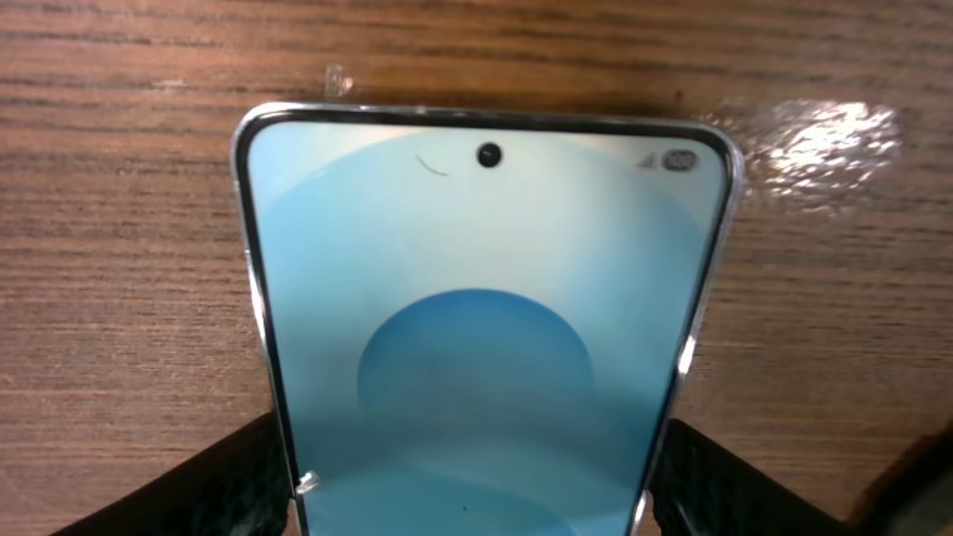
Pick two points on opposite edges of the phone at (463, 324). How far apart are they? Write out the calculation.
Physical size ≈ 6.8 cm
Edge pixels: (256, 317), (692, 333)
Apparent size = √((692 − 256)² + (333 − 317)²) = 436 px
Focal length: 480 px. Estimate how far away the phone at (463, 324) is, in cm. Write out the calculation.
Depth = focal length × physical size / apparent size = 480 × 6.8 / 436 = 7.5 cm
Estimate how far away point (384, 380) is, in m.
0.077
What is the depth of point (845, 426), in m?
0.103
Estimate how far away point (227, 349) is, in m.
0.087
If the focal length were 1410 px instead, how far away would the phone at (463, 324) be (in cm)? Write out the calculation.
Depth = focal length × physical size / apparent size = 1410 × 6.8 / 436 = 22.0 cm
